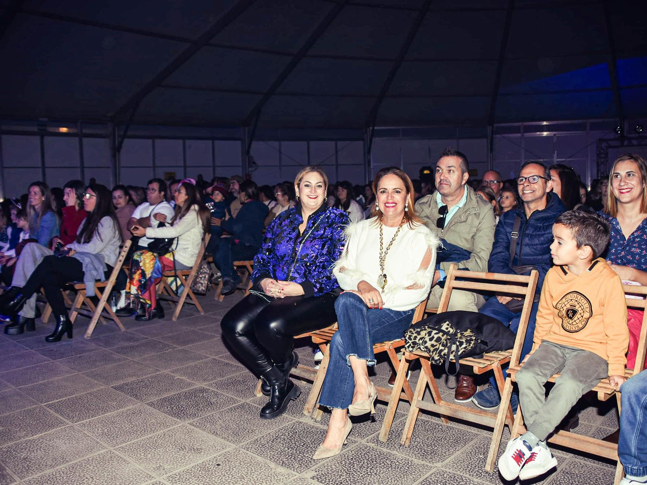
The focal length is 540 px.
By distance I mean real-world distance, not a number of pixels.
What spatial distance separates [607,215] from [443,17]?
11.7 meters

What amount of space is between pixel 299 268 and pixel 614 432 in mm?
2066

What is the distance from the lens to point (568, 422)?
309cm

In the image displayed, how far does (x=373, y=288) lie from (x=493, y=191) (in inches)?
142

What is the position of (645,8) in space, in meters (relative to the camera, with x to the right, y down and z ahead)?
(7.74, -5.64, 13.10)

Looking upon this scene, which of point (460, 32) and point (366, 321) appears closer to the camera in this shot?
point (366, 321)

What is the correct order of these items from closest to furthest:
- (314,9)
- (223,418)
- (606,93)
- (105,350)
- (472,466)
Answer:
1. (472,466)
2. (223,418)
3. (105,350)
4. (314,9)
5. (606,93)

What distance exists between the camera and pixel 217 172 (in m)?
17.6

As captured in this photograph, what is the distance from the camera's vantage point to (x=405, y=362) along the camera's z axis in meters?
3.05

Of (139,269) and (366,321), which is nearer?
(366,321)

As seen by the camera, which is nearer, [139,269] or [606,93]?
[139,269]

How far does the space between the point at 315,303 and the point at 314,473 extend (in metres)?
1.05

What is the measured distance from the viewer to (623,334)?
2504 millimetres

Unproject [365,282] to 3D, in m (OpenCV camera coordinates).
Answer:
(0.25, 0.24, 3.23)

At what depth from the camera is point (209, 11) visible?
38.8 ft

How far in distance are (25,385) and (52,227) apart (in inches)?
98.9

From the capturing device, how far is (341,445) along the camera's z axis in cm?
288

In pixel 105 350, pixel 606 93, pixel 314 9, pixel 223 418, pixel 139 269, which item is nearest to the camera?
pixel 223 418

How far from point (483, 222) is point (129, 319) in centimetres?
420

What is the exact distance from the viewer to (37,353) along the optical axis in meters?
4.92

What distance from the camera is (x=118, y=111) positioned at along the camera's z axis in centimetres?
1501

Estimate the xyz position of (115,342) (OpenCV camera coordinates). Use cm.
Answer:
(-199, 96, 519)

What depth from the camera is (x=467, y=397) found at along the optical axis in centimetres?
357
